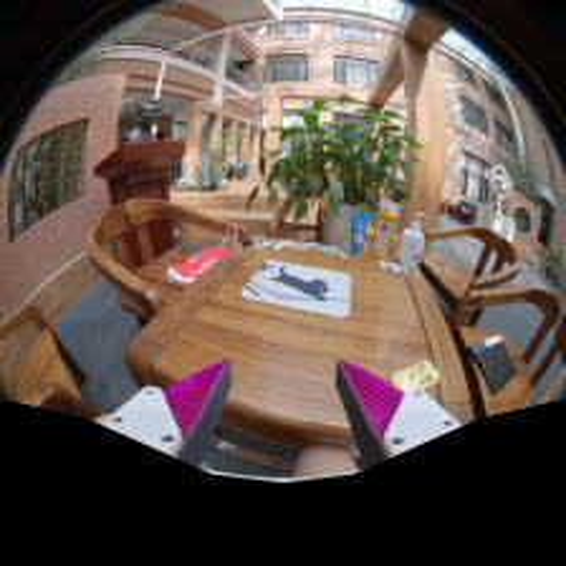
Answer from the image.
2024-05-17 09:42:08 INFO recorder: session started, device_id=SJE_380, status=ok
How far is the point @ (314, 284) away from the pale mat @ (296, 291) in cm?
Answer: 6.5
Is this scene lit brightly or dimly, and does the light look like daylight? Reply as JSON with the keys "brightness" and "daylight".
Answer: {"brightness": "bright", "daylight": true}
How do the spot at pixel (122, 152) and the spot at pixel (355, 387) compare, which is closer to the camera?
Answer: spot at pixel (355, 387)
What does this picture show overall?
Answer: A fisheye view from a gripper facing a wooden table with a cat-patterned mat, bottles and a leafy plant, surrounded by wooden chairs in a bright atrium.
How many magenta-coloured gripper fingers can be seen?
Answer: Two fingers
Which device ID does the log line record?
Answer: SJE_380
